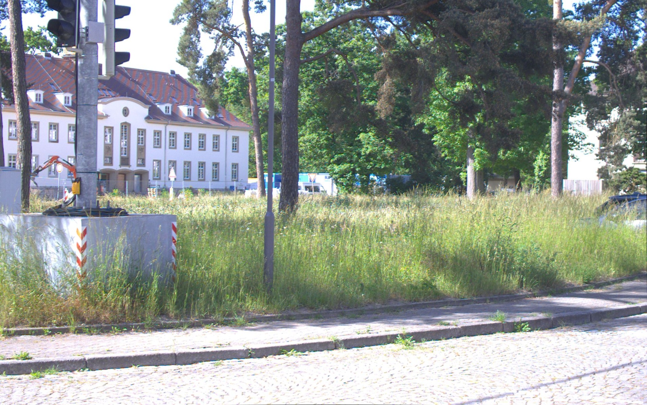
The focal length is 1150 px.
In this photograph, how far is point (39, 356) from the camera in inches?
390

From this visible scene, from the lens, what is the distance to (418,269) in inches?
579

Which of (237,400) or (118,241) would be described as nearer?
(237,400)

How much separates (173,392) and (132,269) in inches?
133

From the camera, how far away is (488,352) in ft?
36.2

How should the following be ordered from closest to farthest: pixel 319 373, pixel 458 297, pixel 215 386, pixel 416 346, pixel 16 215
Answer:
pixel 215 386 → pixel 319 373 → pixel 416 346 → pixel 16 215 → pixel 458 297

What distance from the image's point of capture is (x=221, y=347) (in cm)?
1062

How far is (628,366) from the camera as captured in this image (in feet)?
32.6

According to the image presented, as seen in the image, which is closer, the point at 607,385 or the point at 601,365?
the point at 607,385

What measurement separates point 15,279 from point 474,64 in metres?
17.7

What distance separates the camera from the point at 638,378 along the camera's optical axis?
30.4 ft

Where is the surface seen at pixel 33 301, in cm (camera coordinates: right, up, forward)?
(-282, -100, 1132)

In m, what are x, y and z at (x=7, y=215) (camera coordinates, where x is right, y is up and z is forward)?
(-3.41, -0.18, 12.54)

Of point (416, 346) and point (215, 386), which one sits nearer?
point (215, 386)

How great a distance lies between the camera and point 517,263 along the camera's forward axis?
626 inches

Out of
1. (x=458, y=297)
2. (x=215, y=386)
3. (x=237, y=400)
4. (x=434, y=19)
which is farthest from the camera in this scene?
(x=434, y=19)

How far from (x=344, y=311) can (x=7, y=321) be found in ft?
12.4

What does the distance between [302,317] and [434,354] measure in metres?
2.12

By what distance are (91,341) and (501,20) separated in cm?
1515

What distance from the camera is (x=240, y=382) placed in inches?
354

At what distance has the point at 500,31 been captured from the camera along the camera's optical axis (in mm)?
23701

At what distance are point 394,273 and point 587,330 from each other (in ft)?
8.30

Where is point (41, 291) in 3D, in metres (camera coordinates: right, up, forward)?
(-2.75, -0.90, 11.36)
